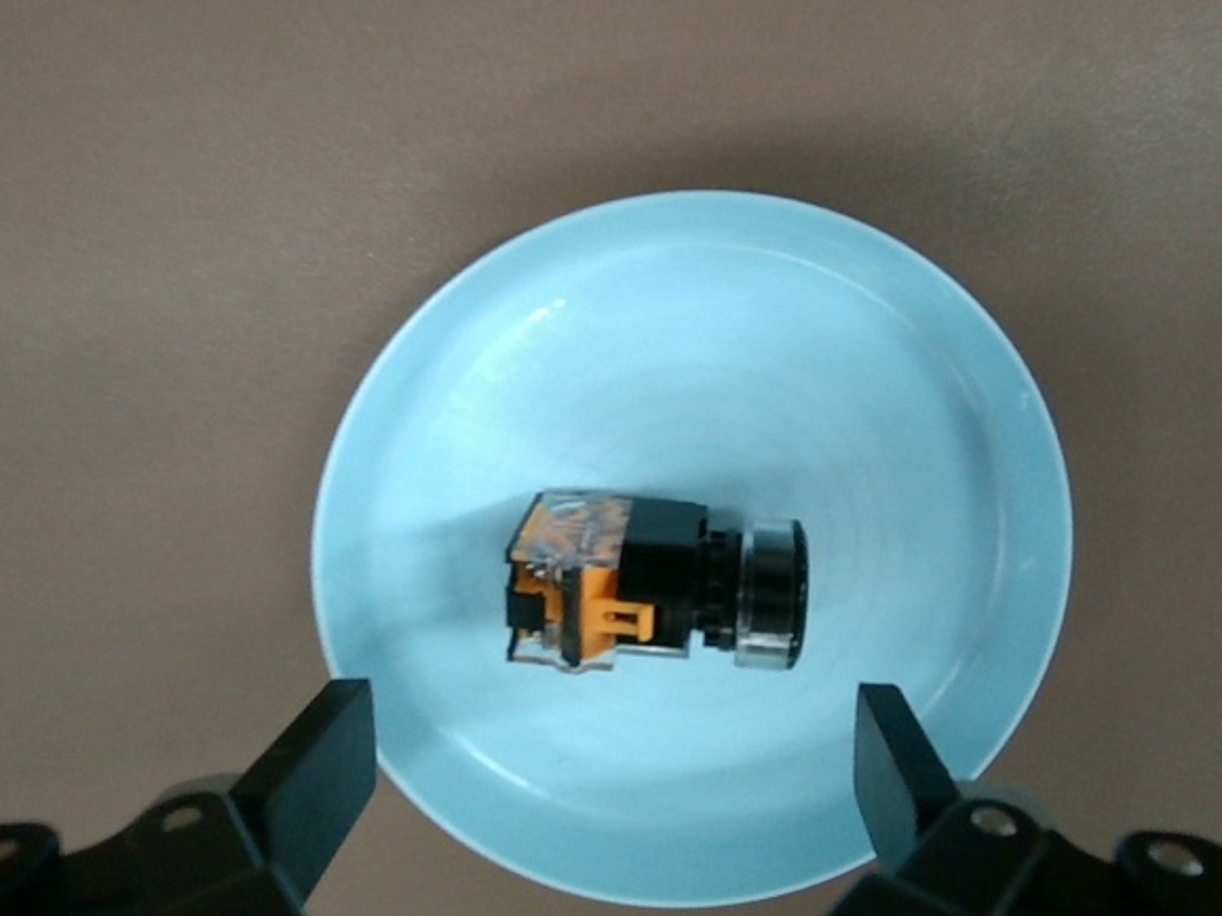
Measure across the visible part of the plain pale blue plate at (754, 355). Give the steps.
Actual size ~ 18.4 cm
Edge pixels: (392, 778), (986, 315)
Apparent size = sqrt((986 - 392)**2 + (778 - 315)**2) = 753 px
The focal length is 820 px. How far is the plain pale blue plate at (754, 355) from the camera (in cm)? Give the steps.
Distance = focal length * actual size / apparent size = 820 * 18.4 / 753 = 20.0 cm
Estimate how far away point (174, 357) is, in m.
0.20
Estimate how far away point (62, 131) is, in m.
0.19
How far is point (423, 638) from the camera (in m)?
0.21
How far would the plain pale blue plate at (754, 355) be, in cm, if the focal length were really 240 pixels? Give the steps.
Distance = focal length * actual size / apparent size = 240 * 18.4 / 753 = 5.9 cm
